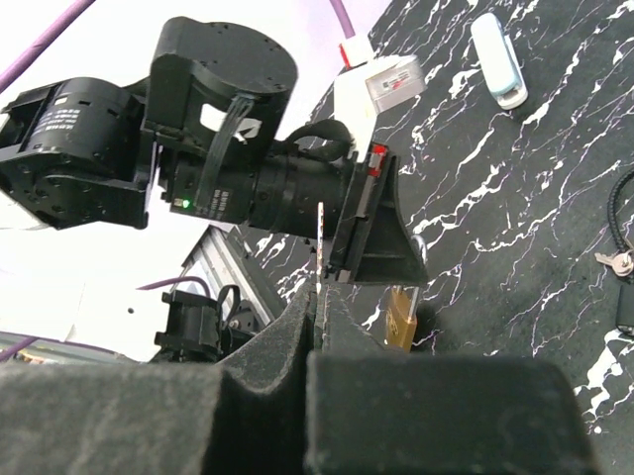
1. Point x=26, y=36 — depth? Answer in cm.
56.3 cm, roughly.
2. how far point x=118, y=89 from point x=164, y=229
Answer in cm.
I get 53.4 cm.
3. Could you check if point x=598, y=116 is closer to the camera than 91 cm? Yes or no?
Yes.
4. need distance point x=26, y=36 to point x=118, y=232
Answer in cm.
Roughly 30.0 cm in a straight line.
